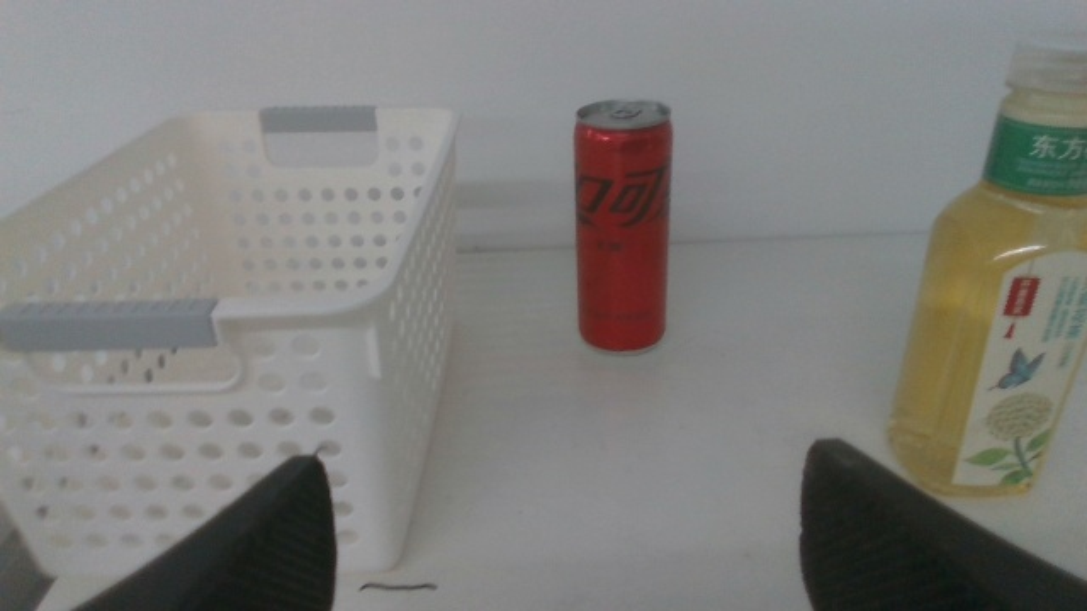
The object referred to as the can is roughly 15.2 cm long.
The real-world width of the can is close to 5.3 cm.
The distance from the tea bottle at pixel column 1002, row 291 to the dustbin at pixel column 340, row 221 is 36.7 cm.
